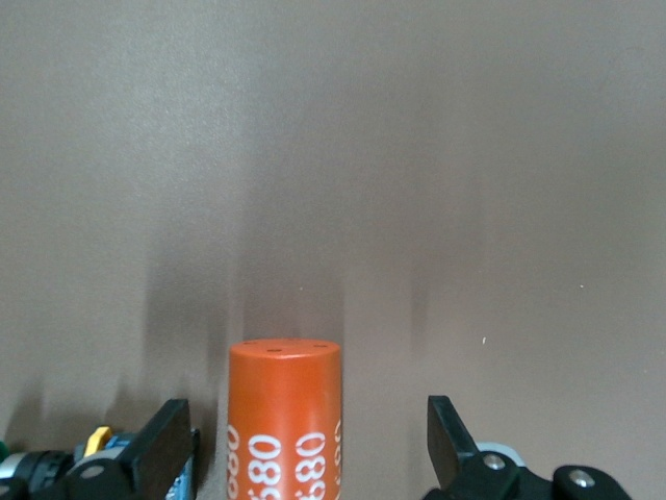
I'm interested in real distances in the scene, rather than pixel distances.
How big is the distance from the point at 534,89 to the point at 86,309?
253 millimetres

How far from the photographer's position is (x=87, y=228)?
175mm

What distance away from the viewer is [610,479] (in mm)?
96

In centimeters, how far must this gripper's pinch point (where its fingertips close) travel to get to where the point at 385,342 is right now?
5.1

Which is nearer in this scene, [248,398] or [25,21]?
[248,398]

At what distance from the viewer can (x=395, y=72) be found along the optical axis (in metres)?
0.21

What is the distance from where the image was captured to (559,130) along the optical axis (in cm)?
22.6

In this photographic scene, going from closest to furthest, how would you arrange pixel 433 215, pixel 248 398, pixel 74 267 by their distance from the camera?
pixel 248 398, pixel 74 267, pixel 433 215

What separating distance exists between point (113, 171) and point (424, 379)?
0.17 meters

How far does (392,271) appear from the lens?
0.20 metres

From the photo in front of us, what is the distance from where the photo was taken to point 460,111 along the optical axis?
21.5 cm

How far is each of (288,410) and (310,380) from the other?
0.01 metres

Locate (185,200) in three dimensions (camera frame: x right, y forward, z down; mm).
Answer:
(-69, 184, -25)

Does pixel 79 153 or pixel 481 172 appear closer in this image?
pixel 79 153

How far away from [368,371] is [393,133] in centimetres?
11.9

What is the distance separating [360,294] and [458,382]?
6.7cm

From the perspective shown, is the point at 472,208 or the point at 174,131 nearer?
the point at 174,131

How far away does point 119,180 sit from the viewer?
0.18 m

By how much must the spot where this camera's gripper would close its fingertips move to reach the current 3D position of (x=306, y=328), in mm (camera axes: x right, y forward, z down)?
(-4, 26, -27)

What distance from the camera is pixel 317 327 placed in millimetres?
191

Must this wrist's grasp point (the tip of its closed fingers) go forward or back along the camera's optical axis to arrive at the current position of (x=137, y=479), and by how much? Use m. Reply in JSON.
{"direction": "back", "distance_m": 0.053}

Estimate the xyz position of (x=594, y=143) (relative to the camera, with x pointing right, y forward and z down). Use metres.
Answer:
(0.148, 0.229, -0.064)

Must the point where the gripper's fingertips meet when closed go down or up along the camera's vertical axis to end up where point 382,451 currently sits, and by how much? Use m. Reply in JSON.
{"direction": "down", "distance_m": 0.032}

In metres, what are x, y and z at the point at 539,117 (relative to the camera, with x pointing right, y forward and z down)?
(0.114, 0.224, -0.077)

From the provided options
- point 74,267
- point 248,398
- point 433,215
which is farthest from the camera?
point 433,215

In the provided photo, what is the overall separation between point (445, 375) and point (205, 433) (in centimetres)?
11.7

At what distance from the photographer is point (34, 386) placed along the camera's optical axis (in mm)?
167
